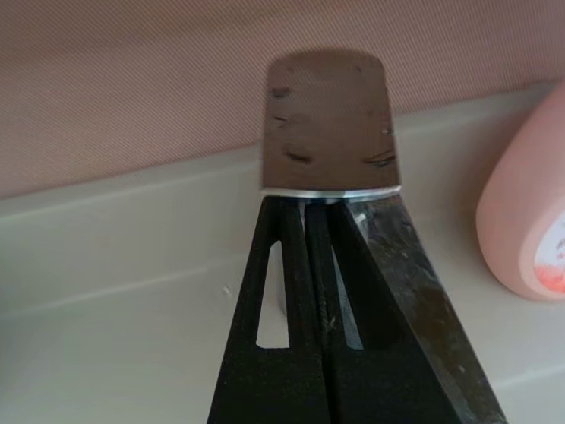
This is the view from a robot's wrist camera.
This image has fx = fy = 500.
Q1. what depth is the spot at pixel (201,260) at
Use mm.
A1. Estimated at 274 millimetres.

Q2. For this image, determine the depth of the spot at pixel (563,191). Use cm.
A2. Somewhere near 21.3 centimetres.

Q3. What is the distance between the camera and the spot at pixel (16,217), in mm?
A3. Estimated at 228 millimetres.

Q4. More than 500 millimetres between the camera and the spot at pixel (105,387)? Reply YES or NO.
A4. NO

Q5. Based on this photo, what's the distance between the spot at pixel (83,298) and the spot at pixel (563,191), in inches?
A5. approx 9.6 inches

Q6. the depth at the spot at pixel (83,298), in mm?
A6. About 271 millimetres.

